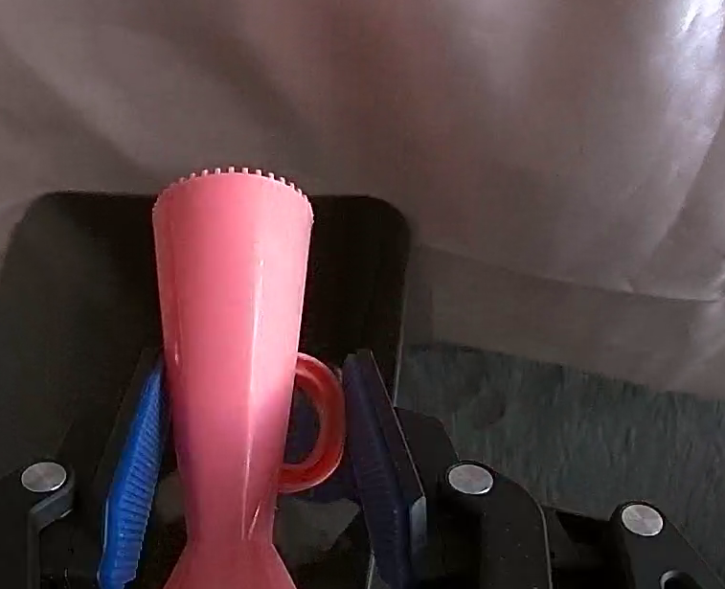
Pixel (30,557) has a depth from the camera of 5.9 cm.
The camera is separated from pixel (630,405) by 41.8 cm.
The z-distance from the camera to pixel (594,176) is 16.9 cm.
